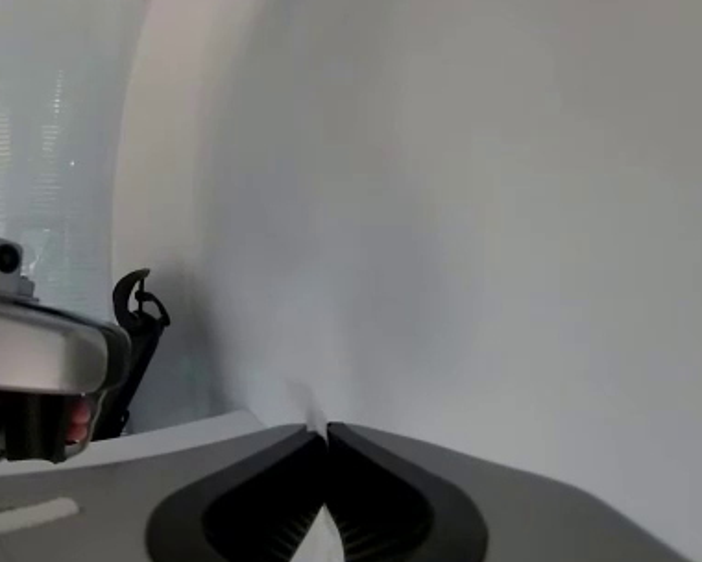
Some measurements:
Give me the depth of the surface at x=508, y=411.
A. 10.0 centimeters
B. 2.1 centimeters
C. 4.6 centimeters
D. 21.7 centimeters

D

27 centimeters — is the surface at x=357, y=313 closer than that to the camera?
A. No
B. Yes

A

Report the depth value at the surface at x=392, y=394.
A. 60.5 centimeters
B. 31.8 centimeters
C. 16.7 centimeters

B

